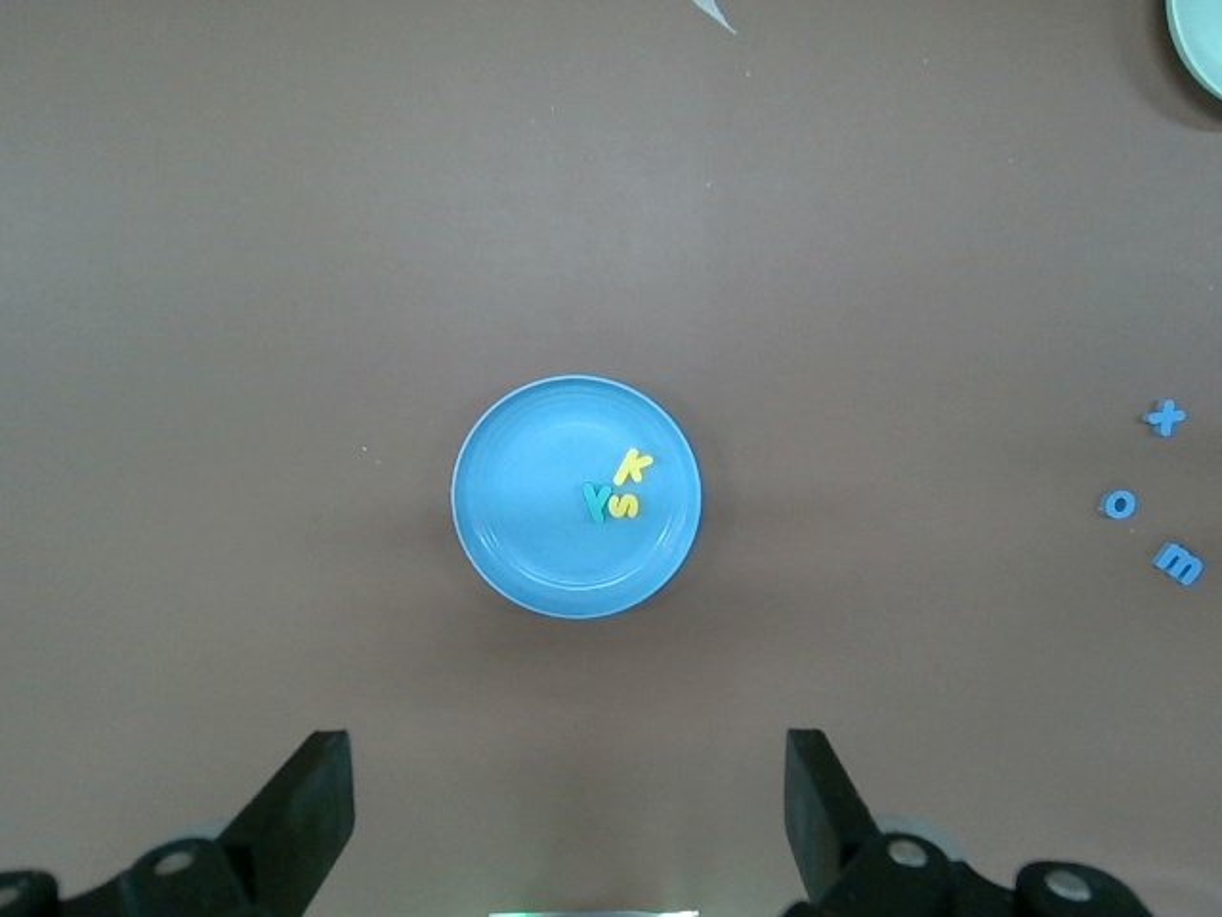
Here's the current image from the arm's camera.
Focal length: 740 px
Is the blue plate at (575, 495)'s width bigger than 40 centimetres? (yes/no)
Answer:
no
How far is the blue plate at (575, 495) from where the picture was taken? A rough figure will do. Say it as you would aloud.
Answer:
sixty-one centimetres
